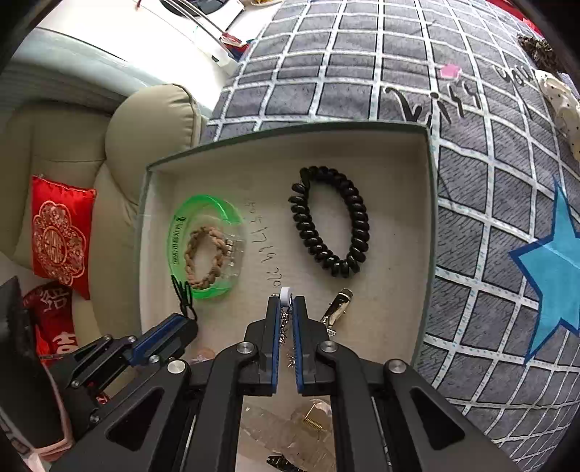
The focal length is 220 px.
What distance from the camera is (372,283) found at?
116 millimetres

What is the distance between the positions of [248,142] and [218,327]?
132mm

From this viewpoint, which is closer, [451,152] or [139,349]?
[451,152]

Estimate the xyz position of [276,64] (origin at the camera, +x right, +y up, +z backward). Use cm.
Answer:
(-0.7, 16.4, -15.0)

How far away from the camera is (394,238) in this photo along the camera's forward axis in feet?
0.365

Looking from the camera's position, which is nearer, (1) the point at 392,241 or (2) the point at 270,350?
(2) the point at 270,350

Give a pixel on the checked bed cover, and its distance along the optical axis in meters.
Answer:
[362, 72], 0.121 meters

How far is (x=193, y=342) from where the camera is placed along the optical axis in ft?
0.557

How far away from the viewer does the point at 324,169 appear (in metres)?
0.121

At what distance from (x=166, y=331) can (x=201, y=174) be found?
0.124 meters

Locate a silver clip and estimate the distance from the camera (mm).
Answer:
(339,305), 119 mm

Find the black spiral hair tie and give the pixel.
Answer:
(330, 225)

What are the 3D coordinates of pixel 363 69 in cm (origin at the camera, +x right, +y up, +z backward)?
(6.0, 13.4, -12.0)

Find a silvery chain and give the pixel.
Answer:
[285,327]

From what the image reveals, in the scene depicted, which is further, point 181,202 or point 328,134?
point 181,202

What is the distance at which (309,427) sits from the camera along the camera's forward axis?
10.7 centimetres

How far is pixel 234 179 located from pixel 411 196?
0.116 m

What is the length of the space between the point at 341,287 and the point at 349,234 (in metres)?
0.030

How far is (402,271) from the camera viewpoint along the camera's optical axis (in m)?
0.109

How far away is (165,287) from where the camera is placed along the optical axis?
0.183 metres

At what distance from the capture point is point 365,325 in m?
0.117
